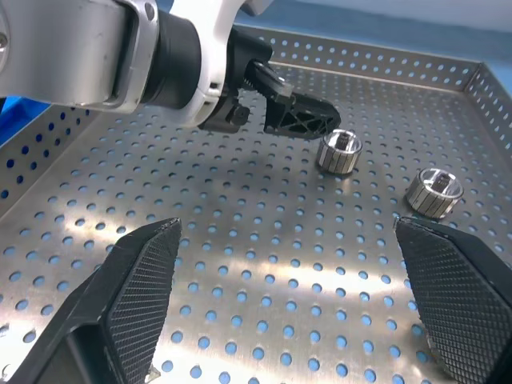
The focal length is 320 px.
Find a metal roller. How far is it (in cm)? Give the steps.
Location: (434, 191)
Opposite edges: (420, 213), (448, 172)
Size in the image = √((448 - 420)² + (213 - 172)²) = 50 px
Real size ≈ 4.0 cm
Depth = focal length · real size / size in the image = 320 · 4.0 / 50 = 25.6 cm
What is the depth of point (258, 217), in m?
0.25
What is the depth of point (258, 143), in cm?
31.2
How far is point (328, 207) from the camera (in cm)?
25.9
